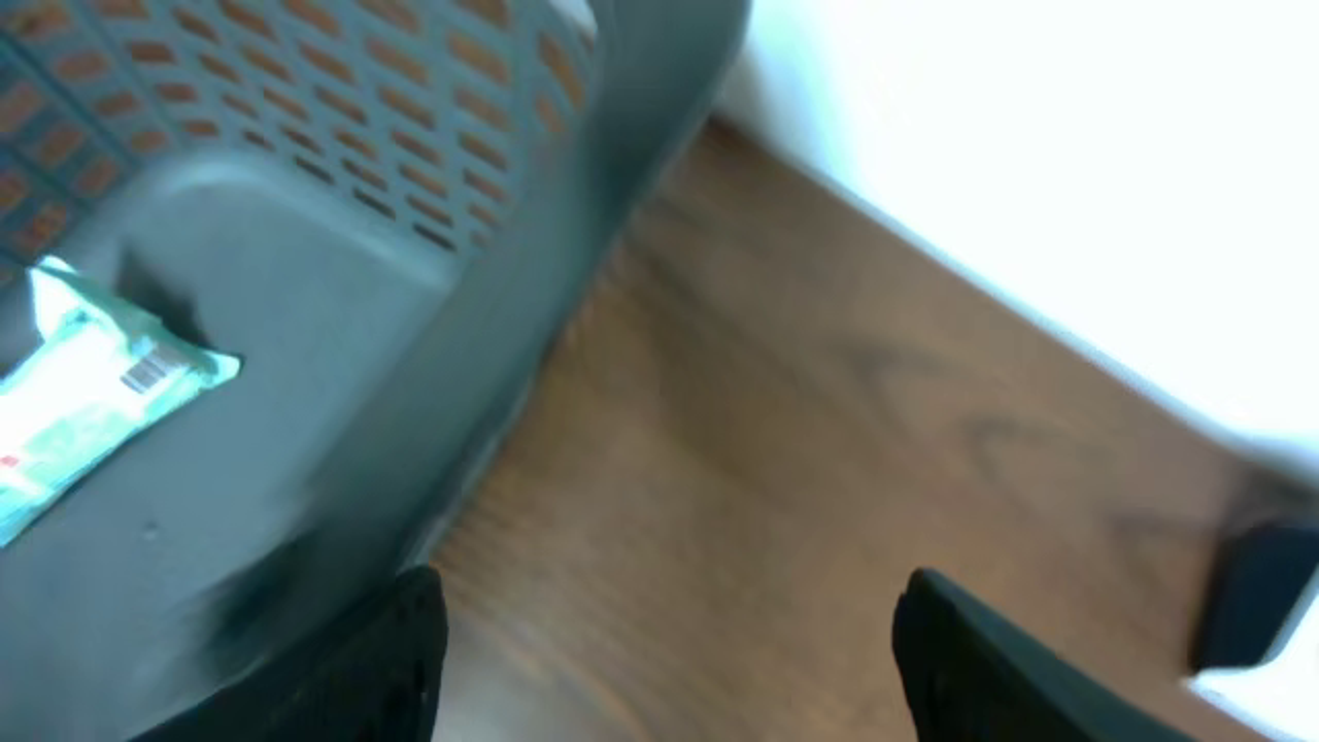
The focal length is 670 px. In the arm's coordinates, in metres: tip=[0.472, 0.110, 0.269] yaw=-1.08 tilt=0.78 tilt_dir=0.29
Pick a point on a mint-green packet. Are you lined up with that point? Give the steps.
Mint-green packet: pixel (112, 372)
Spot straight below the gripper: (561, 589)
Gap right in the image ≈ -0.202 m
Gap up in the image ≈ 0.089 m
Image right, in the arm's axes = (cos(yaw), sin(yaw)) = (cos(-1.08), sin(-1.08)) = (0.471, -0.882)
Image up, in the arm's axes = (-sin(yaw), cos(yaw)) = (0.882, 0.471)
Move = gap right × image right + gap up × image up = -0.202 × (0.471, -0.882) + 0.089 × (0.882, 0.471) = (-0.017, 0.220) m
New position = tip + move = (0.472, 0.110) + (-0.017, 0.220) = (0.455, 0.330) m
Distance to move = √((-0.017)² + 0.220²) = 0.221 m
Lined up (within 0.02 m)? 0.221 ≥ 0.02, so no
